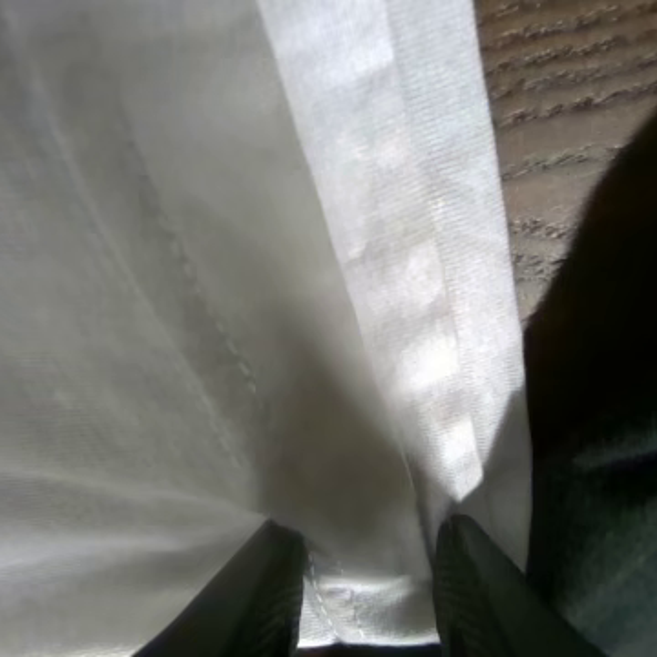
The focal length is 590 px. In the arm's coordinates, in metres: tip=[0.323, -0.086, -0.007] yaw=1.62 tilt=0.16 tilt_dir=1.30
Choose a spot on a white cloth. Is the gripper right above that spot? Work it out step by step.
White cloth: pixel (156, 318)
Where the gripper would land: (363, 533)
Error right in the picture: about -0.028 m
Error up in the picture: about 0.038 m
Picture right, in the arm's axes = (cos(yaw), sin(yaw)) = (cos(1.62), sin(1.62)) = (-0.049, 0.999)
Picture up, in the arm's axes = (-sin(yaw), cos(yaw)) = (-0.999, -0.049)
Move = error right * picture right + error up * picture up = -0.028 * (-0.049, 0.999) + 0.038 * (-0.999, -0.049) = (-0.037, -0.030) m
Target = tip + move = (0.323, -0.086) + (-0.037, -0.030) = (0.286, -0.116) m
Distance to move = sqrt((-0.037)^2 + (-0.030)^2) = 0.048 m
Lined up (within 0.02 m)? 0.048 >= 0.02, so no
